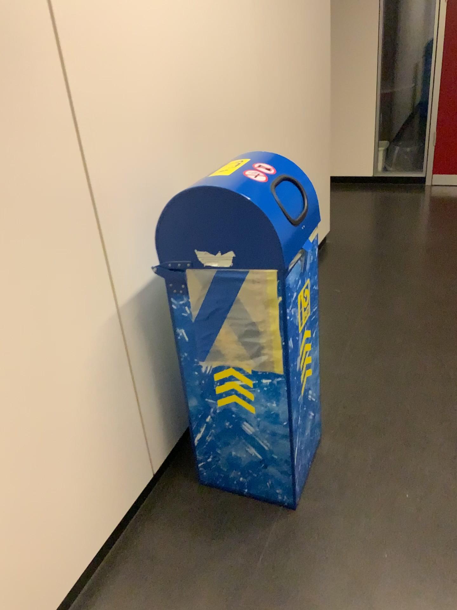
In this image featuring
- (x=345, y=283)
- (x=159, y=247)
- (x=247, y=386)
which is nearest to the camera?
(x=159, y=247)

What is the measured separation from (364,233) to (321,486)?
2.48 metres

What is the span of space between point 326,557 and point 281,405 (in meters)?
0.47

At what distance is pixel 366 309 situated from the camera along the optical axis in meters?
2.81

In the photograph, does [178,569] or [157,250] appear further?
[178,569]

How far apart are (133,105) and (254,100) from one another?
3.12 ft

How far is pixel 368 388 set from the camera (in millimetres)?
2221

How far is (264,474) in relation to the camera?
1.69 metres

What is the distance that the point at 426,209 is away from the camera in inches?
166

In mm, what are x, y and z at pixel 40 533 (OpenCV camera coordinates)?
(-481, 605, 1309)

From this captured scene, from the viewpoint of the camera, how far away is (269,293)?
1355mm

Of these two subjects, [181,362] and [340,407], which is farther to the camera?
[340,407]

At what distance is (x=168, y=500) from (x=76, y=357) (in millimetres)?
711

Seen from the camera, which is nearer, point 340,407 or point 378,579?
point 378,579

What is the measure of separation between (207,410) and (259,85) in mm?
1477

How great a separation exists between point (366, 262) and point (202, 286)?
2196 millimetres

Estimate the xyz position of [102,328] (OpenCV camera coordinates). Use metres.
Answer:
(-0.36, 0.09, 1.45)

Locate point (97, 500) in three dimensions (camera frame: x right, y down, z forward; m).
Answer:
(-0.39, 0.60, 1.51)

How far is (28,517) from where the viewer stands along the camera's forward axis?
126 cm

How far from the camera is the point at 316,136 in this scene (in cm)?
326

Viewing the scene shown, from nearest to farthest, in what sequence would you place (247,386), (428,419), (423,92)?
(247,386), (428,419), (423,92)

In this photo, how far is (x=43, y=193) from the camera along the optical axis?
46.6 inches

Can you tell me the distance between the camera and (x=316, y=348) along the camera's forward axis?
1.91 meters
